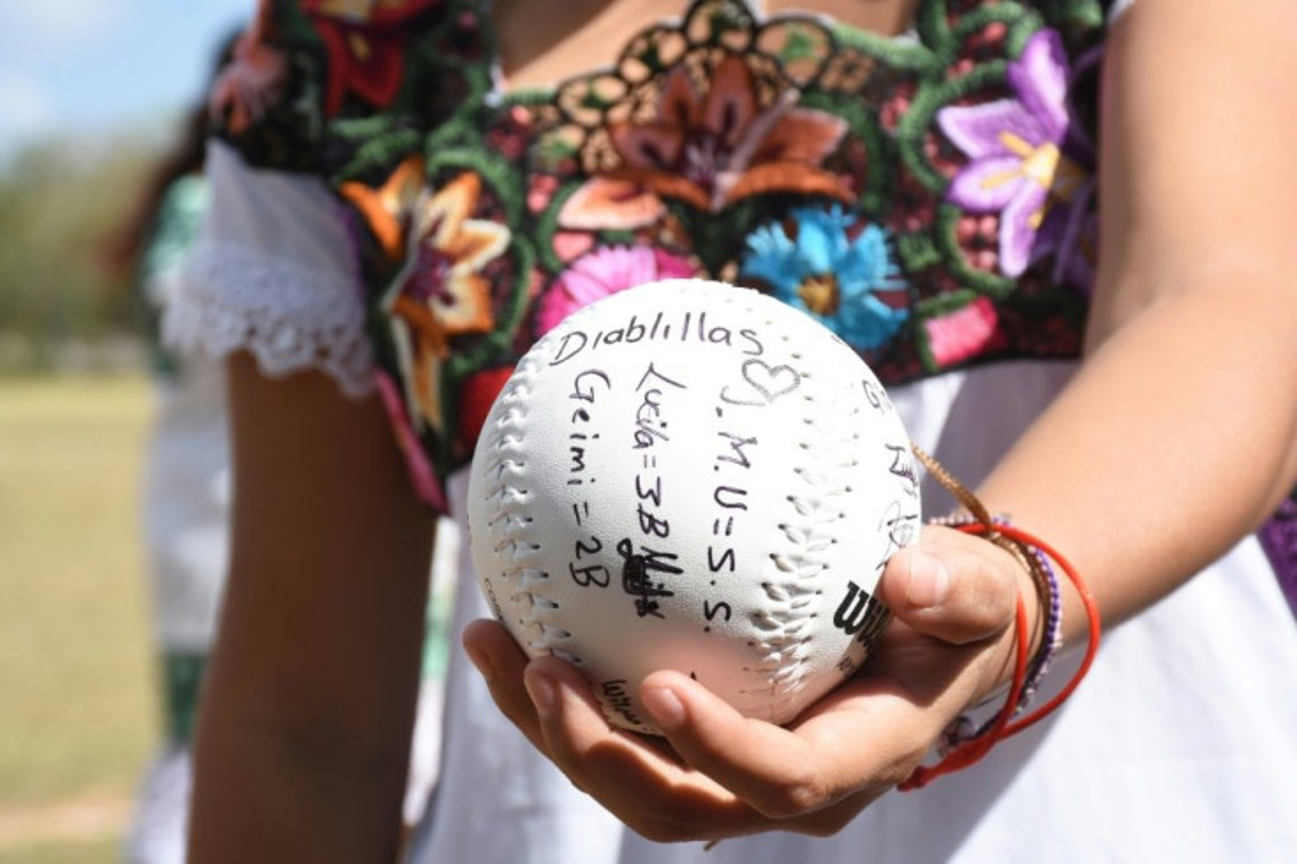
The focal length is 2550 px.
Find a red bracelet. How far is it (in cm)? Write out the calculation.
Location: (1019, 670)
Edge pixels: (920, 787), (1061, 558)
Apparent span = √((1061 - 920)² + (787 - 558)²) = 269 px
Real span ≈ 6.1 cm
Depth = focal length · real span / apparent span = 2550 · 6.1 / 269 = 57.8 cm
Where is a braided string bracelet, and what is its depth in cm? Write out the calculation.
Location: (1022, 663)
Edge pixels: (980, 759), (1019, 529)
Apparent span = √((1019 - 980)² + (759 - 529)²) = 233 px
Real span ≈ 5.0 cm
Depth = focal length · real span / apparent span = 2550 · 5.0 / 233 = 54.7 cm
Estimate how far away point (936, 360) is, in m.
0.649
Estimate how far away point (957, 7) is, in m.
0.651
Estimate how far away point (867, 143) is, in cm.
65.7
